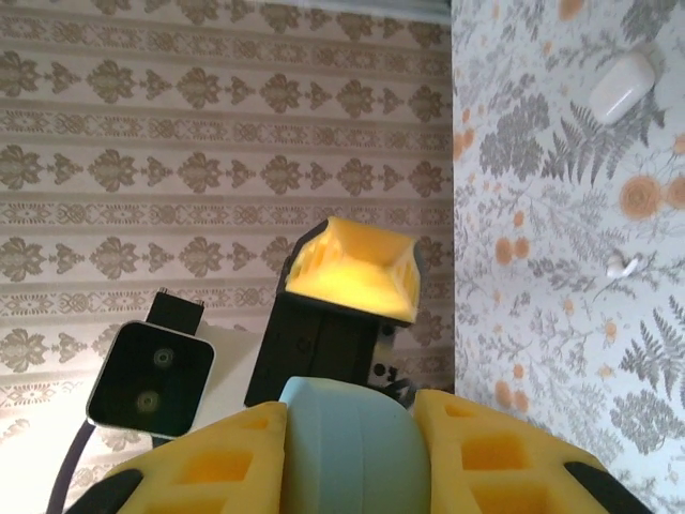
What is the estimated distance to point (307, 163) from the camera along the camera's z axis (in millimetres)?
743

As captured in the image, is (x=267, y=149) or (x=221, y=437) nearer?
(x=221, y=437)

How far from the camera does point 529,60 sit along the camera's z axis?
523 millimetres

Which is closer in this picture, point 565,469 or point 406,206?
point 565,469

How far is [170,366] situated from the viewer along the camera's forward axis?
173 mm

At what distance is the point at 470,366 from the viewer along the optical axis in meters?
0.68

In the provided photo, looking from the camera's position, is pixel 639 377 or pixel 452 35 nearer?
pixel 639 377

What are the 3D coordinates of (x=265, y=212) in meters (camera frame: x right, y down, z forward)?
(-0.139, -0.077, 0.729)

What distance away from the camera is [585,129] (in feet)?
1.43

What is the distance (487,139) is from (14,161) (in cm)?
72.0

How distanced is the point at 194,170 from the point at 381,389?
2.015 feet

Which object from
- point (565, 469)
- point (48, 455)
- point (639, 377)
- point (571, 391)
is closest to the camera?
point (565, 469)

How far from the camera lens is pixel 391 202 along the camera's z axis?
2.559 feet

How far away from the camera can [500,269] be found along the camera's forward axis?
59.3 centimetres

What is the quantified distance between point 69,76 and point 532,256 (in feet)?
2.42

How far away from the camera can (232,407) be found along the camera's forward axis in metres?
0.19

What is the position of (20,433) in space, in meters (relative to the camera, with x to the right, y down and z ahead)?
(-0.512, 0.278, 0.651)

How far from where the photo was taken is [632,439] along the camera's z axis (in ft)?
1.28

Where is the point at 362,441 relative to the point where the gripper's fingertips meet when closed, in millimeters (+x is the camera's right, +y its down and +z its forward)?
(2, -3, -19)

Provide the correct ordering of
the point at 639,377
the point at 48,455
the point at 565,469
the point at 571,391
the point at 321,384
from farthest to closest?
the point at 48,455 → the point at 571,391 → the point at 639,377 → the point at 321,384 → the point at 565,469

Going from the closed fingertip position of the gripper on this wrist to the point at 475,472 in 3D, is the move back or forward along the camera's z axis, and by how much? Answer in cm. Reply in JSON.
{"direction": "back", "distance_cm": 3.3}

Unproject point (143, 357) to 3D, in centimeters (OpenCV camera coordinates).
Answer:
(-8.2, 4.1, 17.0)

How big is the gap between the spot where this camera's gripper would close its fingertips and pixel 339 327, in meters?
0.10

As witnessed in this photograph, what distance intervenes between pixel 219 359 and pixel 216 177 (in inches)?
22.58

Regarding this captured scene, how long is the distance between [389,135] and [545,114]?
0.33m

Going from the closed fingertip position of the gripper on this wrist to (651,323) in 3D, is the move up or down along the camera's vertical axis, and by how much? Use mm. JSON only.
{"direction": "down", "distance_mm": 25}

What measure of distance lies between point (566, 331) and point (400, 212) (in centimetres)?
38.6
